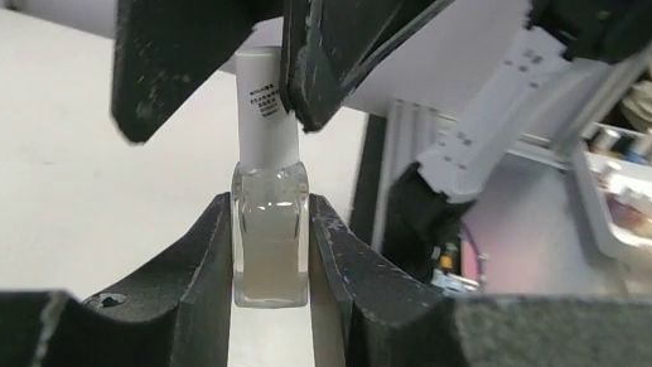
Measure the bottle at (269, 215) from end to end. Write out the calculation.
True size ≈ 6.9 cm
Opposite edges: (269, 47), (269, 307)
Apparent size = 307 − 47 = 260 px
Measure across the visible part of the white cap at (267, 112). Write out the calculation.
True size ≈ 3.2 cm
Opposite edges: (264, 47), (270, 168)
Apparent size = √((270 − 264)² + (168 − 47)²) = 121 px
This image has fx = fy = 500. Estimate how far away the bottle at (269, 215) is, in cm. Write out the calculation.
Depth = focal length × true size / apparent size = 500 × 6.9 / 260 = 13.3 cm
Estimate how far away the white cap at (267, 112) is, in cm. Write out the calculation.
Depth = focal length × true size / apparent size = 500 × 3.2 / 121 = 13.2 cm
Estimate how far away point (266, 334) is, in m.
0.557
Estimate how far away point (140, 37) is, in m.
0.144
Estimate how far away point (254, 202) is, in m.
0.128
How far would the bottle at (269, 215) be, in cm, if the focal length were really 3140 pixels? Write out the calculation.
Depth = focal length × true size / apparent size = 3140 × 6.9 / 260 = 83.3 cm
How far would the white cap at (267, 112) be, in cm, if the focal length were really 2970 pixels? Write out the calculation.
Depth = focal length × true size / apparent size = 2970 × 3.2 / 121 = 78.5 cm
